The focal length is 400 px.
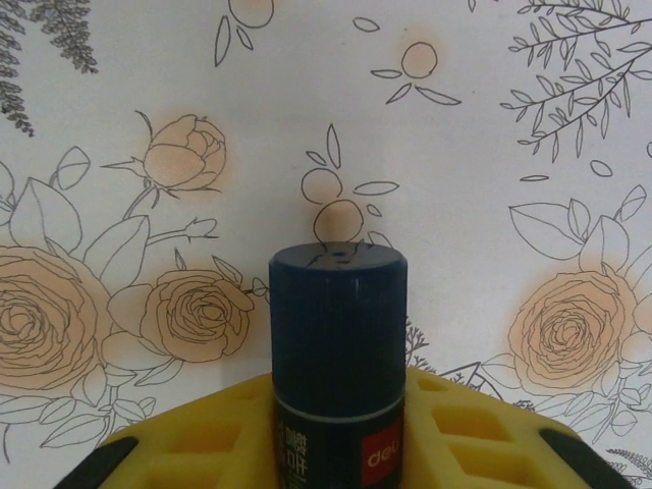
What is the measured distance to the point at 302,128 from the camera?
0.303 feet

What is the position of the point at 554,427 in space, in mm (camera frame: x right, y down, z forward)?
(37, 30, 64)

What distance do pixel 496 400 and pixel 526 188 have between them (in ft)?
0.185

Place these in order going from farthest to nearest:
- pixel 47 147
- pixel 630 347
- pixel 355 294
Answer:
pixel 630 347
pixel 47 147
pixel 355 294

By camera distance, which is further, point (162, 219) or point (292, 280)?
point (162, 219)

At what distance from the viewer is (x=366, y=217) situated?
3.92 inches

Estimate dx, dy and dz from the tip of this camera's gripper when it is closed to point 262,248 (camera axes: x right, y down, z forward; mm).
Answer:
(-18, -34, 5)

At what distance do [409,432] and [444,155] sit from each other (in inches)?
2.52

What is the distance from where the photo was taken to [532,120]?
99mm

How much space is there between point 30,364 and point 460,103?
0.409ft

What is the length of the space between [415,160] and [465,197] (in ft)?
0.055

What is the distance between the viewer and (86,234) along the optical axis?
0.303 feet

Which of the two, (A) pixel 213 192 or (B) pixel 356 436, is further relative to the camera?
(A) pixel 213 192

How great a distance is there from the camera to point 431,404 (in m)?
0.072

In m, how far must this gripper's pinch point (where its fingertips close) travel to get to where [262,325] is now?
0.026

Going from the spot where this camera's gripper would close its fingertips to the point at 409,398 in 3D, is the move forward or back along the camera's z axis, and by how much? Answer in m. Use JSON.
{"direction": "back", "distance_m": 0.018}

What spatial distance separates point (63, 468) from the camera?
10.7cm

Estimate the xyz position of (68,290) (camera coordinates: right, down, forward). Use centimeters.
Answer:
(-6.3, 1.1, 9.5)

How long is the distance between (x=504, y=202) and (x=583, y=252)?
2.9 cm

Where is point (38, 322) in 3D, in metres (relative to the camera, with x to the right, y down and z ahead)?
(-0.071, 0.019, 0.096)

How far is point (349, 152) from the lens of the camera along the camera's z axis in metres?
0.095

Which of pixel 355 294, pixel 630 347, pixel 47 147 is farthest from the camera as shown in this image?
pixel 630 347

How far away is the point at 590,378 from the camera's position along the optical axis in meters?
0.122

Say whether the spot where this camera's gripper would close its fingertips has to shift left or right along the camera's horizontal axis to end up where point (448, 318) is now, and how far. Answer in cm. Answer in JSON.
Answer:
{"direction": "right", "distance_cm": 3.1}

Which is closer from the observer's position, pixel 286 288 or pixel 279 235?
pixel 286 288

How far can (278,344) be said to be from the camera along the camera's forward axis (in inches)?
2.69

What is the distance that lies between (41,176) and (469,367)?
0.394 feet
